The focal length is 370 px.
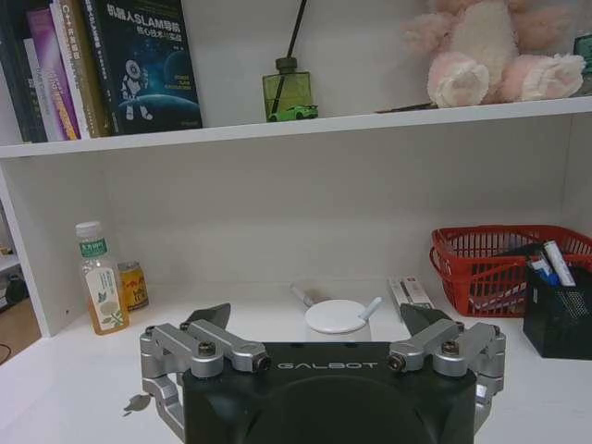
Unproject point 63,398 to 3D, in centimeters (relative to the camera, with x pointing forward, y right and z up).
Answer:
(47.7, -31.3, -23.0)

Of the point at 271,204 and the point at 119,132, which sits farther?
the point at 271,204

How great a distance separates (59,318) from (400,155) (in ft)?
2.33

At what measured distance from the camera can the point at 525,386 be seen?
44.3cm

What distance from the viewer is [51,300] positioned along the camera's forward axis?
648 mm

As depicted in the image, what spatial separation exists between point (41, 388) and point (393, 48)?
78.0cm

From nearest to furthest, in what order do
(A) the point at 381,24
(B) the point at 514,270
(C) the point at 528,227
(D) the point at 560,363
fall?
(D) the point at 560,363
(B) the point at 514,270
(A) the point at 381,24
(C) the point at 528,227

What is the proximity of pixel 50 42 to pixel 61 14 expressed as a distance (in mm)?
55

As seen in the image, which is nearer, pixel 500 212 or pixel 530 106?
pixel 530 106

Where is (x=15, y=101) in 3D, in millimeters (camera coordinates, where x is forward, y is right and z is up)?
(591, -466, 205)

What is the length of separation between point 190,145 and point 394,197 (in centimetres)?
41.6

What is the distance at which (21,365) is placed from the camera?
22.21 inches

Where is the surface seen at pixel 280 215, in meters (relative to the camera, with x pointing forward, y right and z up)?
(0.767, -0.037, 0.023)

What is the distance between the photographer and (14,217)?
0.58 metres

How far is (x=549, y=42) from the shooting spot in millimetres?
535

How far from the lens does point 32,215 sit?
0.62 meters

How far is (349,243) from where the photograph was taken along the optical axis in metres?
0.76

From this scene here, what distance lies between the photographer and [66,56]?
22.13 inches

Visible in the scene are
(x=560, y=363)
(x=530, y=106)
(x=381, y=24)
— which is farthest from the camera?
(x=381, y=24)

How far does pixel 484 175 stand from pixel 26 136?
0.82 m

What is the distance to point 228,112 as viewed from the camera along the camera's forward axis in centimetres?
72.2

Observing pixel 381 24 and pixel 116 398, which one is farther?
pixel 381 24

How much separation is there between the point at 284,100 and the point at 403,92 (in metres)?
0.22
